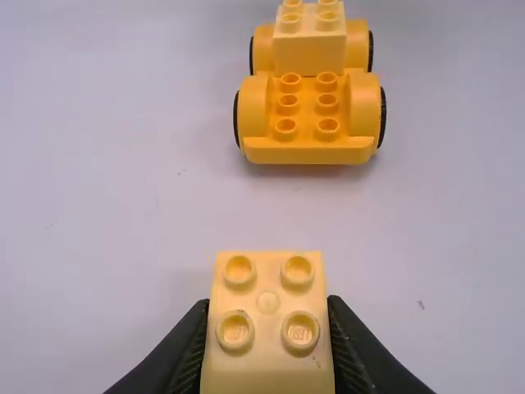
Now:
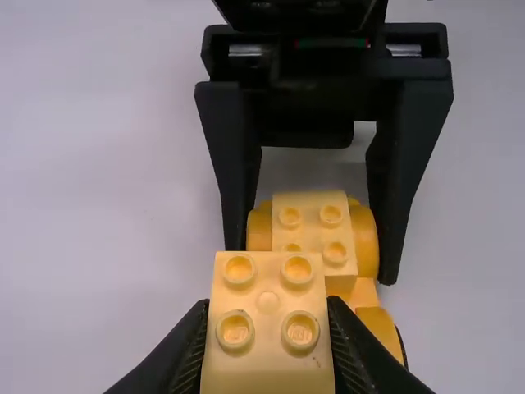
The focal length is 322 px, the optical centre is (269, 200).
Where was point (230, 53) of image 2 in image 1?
out of view
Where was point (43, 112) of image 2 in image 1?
[59, 16]
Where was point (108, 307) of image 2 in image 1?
[107, 133]
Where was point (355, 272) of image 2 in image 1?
moved
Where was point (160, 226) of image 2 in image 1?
[160, 83]
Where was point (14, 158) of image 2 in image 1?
[30, 45]
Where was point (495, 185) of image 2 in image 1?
[474, 51]
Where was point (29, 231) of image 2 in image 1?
[40, 88]
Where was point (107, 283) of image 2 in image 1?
[108, 118]
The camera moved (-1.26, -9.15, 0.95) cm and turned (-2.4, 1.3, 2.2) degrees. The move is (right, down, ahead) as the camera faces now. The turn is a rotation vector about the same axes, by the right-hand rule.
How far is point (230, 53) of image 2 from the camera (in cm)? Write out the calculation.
In image 1: out of view, so can't triangulate
Depth by eye ~ 13.6 cm
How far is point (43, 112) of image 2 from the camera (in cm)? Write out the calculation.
In image 1: (59, 16)
Lens distortion: small
Without the rotation = (59, 16) rotated by (2.4, -1.3, -2.2) degrees = (35, 3)
Parallax in y = 3 - 112 = -109 px
Pixels from centre = 3 - 200 = -197 px
Depth = (focal length * move down - pixels from centre * move ahead) / parallax = (322 * (-9.15) - (-197) * 0.95) / (-109) = (-2946.3 - (-187.15)) / (-109) = -2759.15 / (-109) = 25.3 cm
